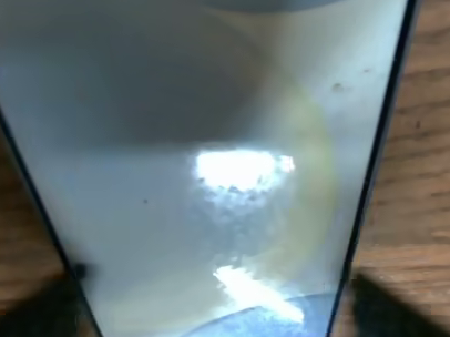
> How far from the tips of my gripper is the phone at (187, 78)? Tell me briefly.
Measured from the fingertips, the phone at (187, 78) is 5.8 cm away.
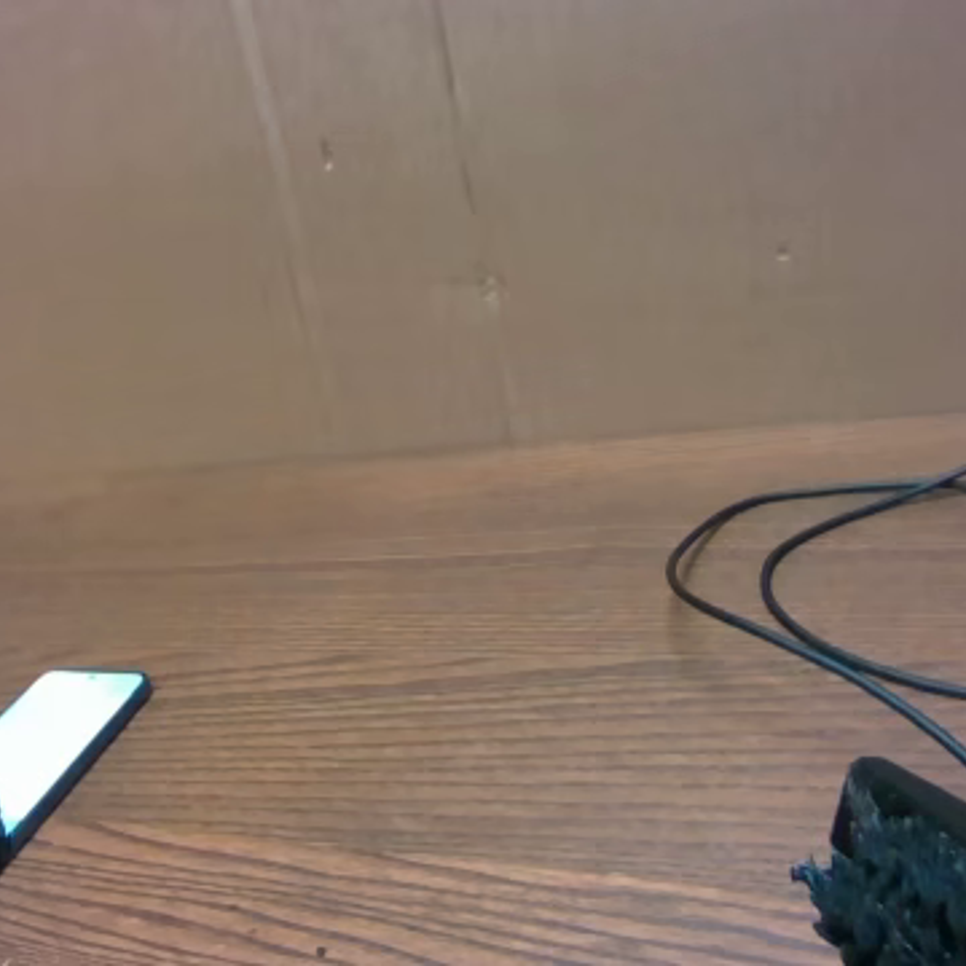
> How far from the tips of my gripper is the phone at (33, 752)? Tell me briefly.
Measured from the fingertips, the phone at (33, 752) is 39.1 cm away.
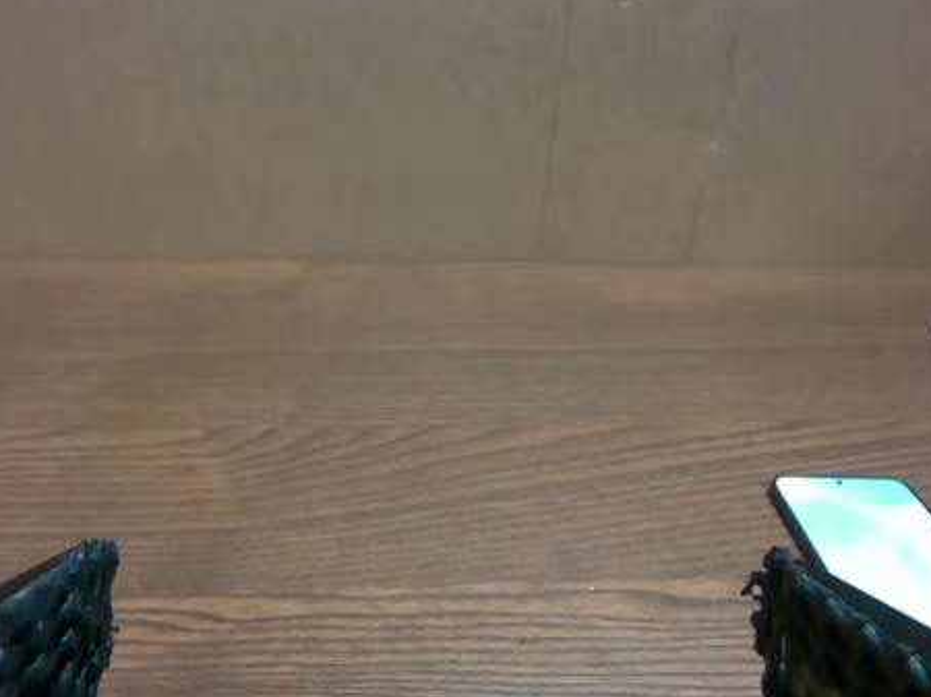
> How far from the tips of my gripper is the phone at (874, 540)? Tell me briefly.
Measured from the fingertips, the phone at (874, 540) is 31.7 cm away.
